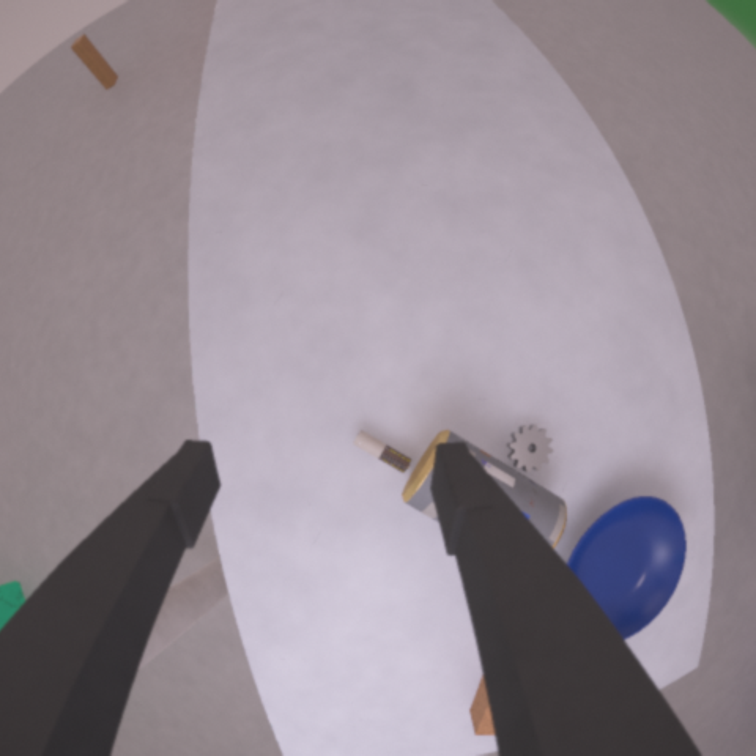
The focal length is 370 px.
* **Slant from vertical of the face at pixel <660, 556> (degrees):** 51°
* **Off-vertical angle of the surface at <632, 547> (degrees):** 90°
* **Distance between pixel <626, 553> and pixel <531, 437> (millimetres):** 168 millimeters
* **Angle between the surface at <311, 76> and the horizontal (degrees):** 0°
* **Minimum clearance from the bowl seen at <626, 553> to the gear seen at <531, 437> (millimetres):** 68 millimeters
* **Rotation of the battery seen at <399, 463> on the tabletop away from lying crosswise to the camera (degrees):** 30°
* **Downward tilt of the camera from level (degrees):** 81°
